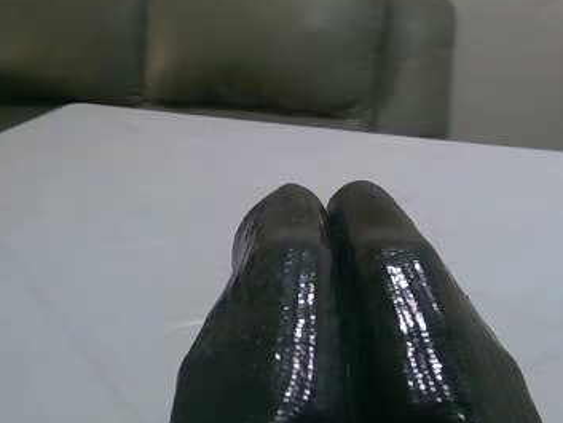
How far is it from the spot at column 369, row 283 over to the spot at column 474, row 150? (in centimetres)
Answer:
About 82.2 centimetres.
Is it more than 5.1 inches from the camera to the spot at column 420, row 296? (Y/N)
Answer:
N.
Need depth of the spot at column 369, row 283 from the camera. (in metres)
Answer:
About 0.072 metres.
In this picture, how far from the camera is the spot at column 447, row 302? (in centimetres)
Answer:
About 7.0 centimetres.
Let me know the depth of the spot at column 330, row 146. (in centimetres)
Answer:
About 81.8 centimetres.
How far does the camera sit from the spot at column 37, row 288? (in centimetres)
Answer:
About 39.0 centimetres.
